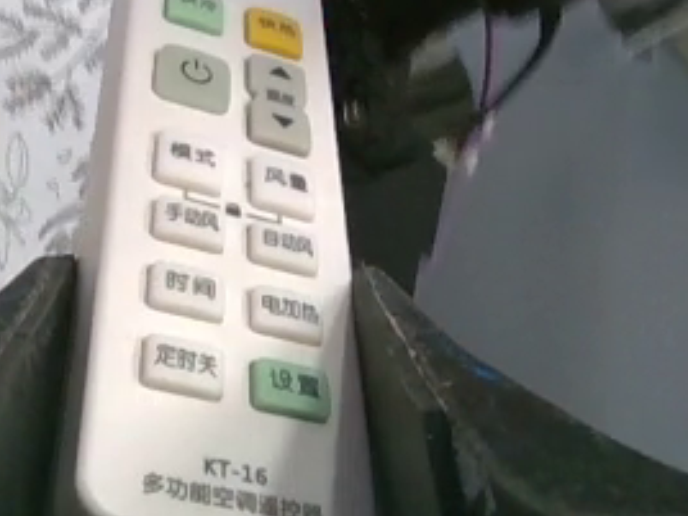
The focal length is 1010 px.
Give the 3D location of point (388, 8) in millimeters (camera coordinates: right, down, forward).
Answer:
(22, -125, 502)

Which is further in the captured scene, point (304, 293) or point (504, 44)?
point (504, 44)

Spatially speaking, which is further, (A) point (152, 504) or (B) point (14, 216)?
(B) point (14, 216)

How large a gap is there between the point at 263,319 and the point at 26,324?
0.098 ft

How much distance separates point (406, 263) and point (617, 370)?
205 mm

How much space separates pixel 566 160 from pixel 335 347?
1.854ft

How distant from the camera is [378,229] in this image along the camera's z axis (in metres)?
0.49

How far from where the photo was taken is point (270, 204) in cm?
14.1

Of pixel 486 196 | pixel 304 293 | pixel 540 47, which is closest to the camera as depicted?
pixel 304 293

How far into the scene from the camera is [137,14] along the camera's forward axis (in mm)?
156

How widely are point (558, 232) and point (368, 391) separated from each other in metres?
0.52

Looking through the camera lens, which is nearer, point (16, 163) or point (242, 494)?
point (242, 494)

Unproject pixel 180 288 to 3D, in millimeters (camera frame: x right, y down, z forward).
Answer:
(-20, 4, 125)

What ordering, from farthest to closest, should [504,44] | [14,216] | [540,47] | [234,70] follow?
[504,44]
[540,47]
[14,216]
[234,70]

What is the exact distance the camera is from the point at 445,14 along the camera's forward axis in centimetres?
49.7

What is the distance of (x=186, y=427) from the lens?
0.11m

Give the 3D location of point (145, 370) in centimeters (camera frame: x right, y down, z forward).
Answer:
(-2.3, 1.3, 11.6)

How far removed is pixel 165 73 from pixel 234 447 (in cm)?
6.1

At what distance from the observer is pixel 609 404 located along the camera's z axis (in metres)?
0.62

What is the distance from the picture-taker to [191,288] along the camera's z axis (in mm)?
126

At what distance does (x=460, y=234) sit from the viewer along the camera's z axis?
54.5 cm

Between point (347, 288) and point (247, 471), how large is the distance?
3.2 cm

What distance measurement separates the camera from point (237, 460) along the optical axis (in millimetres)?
115
